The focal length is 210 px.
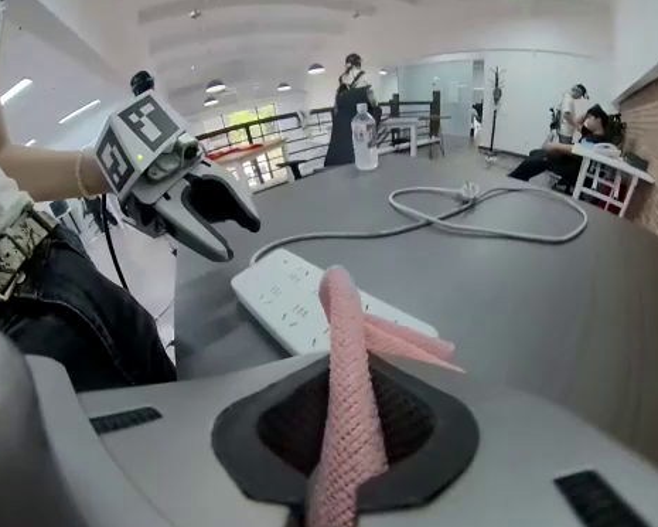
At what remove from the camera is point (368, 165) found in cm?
63.5

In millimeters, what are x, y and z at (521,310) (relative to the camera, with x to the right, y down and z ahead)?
(205, 57, 176)

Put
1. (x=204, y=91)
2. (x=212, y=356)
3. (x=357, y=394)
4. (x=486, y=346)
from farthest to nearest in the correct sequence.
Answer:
1. (x=204, y=91)
2. (x=212, y=356)
3. (x=486, y=346)
4. (x=357, y=394)

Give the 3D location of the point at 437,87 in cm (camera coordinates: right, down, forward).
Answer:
(252.0, -417.9, 366.6)

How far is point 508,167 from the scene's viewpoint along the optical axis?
8.955 feet

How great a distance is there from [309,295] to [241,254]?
19.9 cm

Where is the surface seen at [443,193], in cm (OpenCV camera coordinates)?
(26.1, -15.8, 42.6)

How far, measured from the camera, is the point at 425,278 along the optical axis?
245 mm

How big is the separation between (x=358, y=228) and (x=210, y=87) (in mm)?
5911

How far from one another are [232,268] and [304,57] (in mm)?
5902

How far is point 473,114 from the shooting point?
140.12 inches

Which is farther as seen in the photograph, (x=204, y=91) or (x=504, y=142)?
(x=204, y=91)

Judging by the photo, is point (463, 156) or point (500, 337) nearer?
point (500, 337)

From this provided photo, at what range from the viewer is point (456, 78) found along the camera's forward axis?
3.280m

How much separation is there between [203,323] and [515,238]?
0.466 meters

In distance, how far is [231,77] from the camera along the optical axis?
368.0 cm

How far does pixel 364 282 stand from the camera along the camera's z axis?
25.9 cm

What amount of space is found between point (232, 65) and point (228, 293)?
593.2cm

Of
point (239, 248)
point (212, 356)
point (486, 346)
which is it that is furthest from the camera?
point (239, 248)

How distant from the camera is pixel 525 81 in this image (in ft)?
6.911

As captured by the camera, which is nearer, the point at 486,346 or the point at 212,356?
the point at 486,346

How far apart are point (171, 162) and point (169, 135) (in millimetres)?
29

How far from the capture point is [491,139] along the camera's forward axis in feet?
10.999
